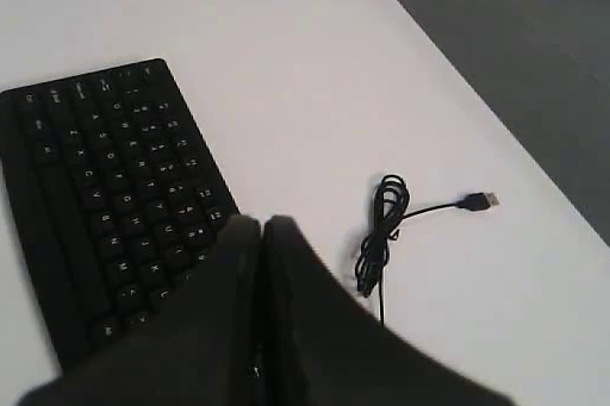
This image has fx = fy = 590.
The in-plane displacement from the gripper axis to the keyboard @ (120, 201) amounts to 93 mm to the left and 123 mm down.
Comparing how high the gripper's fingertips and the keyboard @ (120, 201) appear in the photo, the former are lower.
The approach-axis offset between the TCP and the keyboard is 272 mm.
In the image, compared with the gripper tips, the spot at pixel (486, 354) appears lower.
